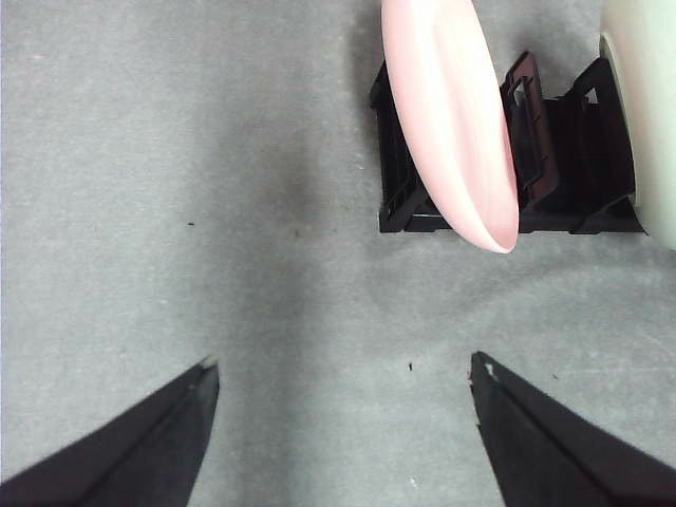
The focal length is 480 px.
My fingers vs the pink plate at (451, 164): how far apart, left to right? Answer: 50 mm right
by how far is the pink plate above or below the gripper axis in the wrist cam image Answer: 30 mm up
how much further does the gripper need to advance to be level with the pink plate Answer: 127 mm
